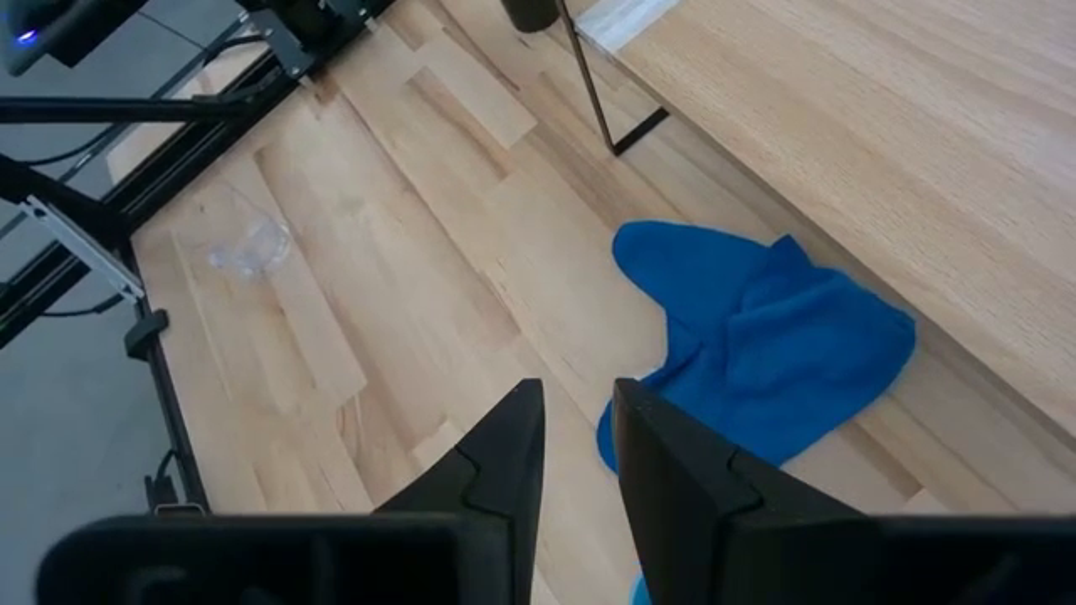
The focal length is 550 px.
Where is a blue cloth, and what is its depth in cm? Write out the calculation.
Pixel: (791, 345)
Opposite edges: (614, 242), (863, 408)
Span in pixels = sqrt((863 - 614)^2 + (408 - 242)^2) = 299 px
Actual span ≈ 20.9 cm
Distance from the camera = focal length * actual span / span in pixels = 550 * 20.9 / 299 = 38.4 cm
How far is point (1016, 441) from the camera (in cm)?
31.8
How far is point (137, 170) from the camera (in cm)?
71.2
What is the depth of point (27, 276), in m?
0.72
